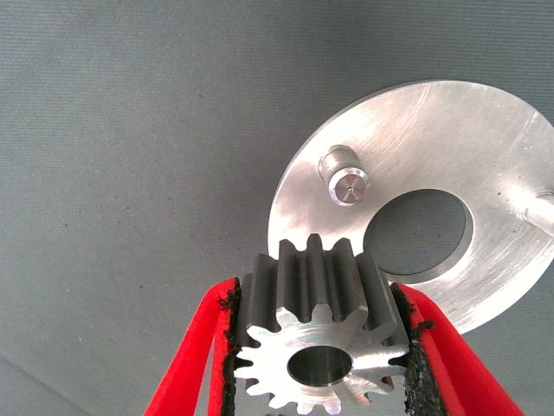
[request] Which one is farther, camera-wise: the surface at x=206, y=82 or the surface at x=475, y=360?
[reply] The surface at x=206, y=82.
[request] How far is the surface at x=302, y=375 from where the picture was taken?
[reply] Around 0.083m.
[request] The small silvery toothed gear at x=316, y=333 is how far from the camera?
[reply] Around 0.074m.
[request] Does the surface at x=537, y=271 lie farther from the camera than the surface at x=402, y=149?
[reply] Yes.
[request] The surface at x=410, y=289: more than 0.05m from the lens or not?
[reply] Yes.
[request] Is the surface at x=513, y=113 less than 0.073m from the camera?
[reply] No.
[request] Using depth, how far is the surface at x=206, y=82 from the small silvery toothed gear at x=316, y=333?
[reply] Around 0.100m.
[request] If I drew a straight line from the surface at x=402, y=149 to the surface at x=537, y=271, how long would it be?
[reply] Around 0.099m.
